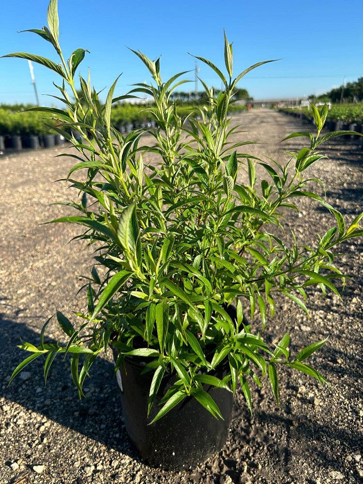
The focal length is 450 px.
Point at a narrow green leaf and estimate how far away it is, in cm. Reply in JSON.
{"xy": [111, 290], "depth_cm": 67.0}
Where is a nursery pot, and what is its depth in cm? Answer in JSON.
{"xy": [177, 424], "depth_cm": 108.8}
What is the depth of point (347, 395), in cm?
139.2
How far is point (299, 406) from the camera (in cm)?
136.2
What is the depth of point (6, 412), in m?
1.375
